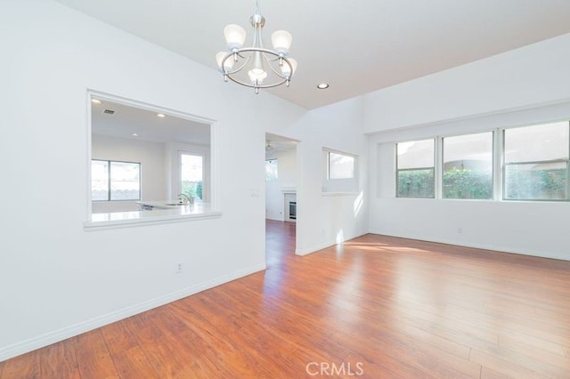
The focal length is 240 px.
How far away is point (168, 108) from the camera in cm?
257

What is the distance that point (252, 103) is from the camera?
340 centimetres

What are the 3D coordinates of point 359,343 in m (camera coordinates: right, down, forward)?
(0.58, 1.21, 1.89)

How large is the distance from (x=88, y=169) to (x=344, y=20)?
8.37 ft

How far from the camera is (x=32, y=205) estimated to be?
1817 mm

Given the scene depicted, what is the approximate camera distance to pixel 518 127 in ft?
15.0

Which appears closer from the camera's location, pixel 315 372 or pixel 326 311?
pixel 315 372

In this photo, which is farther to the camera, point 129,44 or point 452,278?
point 452,278

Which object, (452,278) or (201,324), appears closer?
(201,324)

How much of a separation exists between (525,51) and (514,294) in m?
4.03

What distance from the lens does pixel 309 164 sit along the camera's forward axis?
4422mm

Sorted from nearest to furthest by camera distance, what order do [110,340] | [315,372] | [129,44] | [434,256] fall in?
1. [315,372]
2. [110,340]
3. [129,44]
4. [434,256]

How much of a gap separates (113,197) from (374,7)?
7.32 metres

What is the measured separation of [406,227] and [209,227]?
16.2 feet

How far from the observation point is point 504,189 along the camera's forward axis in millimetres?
4762

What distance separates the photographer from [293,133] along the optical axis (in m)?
4.07

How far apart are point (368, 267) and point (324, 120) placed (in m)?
2.85

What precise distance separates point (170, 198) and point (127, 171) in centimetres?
137

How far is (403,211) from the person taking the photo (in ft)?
19.5

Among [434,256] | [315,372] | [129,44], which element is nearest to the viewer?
[315,372]

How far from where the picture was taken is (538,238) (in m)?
4.33

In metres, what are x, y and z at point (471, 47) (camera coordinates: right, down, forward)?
(1.89, -1.44, 2.43)

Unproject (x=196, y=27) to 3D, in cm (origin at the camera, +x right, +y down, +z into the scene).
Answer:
(-81, -148, 219)
